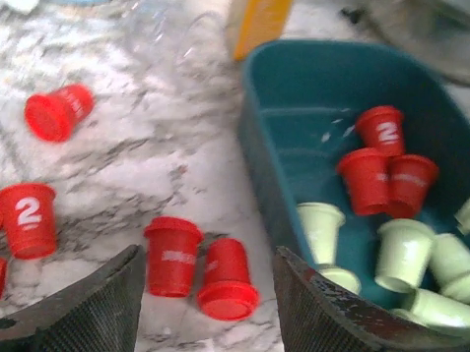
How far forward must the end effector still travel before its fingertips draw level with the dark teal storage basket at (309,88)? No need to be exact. 20 centimetres
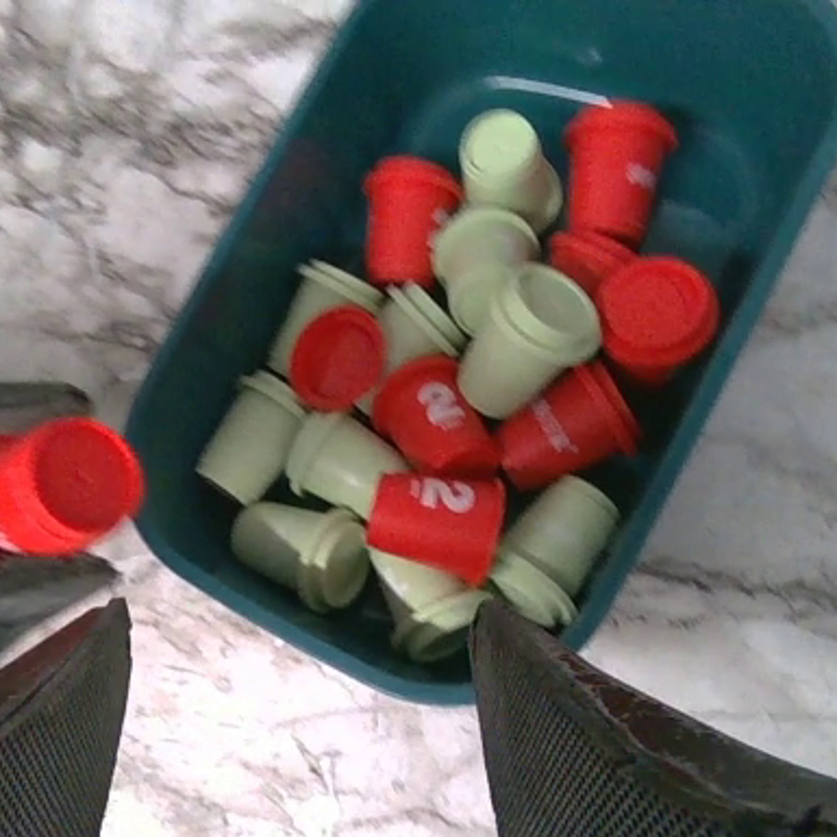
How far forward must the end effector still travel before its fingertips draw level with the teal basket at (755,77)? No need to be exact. 21 centimetres
